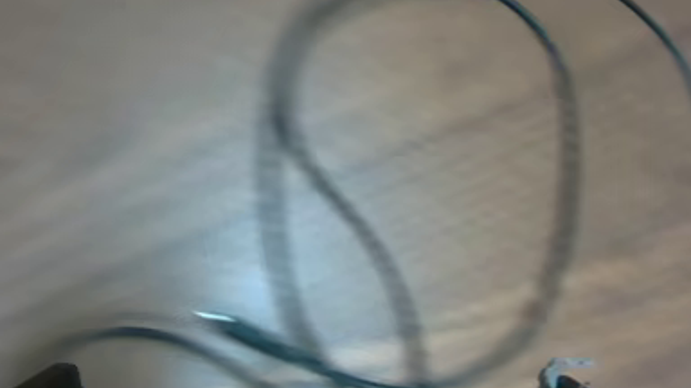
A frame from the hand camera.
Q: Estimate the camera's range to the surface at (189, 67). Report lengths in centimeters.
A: 27.5 cm, roughly.
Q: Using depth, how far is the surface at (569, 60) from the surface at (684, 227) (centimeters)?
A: I'd say 11.3 cm.
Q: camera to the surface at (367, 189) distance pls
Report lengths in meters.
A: Roughly 0.286 m.
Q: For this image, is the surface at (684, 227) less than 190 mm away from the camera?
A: no
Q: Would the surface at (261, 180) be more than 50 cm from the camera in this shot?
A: no
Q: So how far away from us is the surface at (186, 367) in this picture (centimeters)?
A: Close to 24.5 cm.
